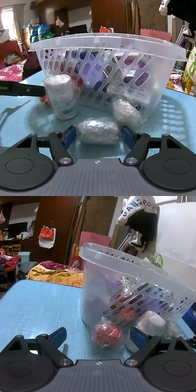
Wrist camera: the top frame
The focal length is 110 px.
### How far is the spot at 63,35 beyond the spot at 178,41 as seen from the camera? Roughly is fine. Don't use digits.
One thousand five hundred ninety-six millimetres

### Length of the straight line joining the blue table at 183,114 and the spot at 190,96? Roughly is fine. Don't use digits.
One hundred three millimetres

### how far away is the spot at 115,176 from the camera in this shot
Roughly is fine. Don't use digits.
Forty-four millimetres

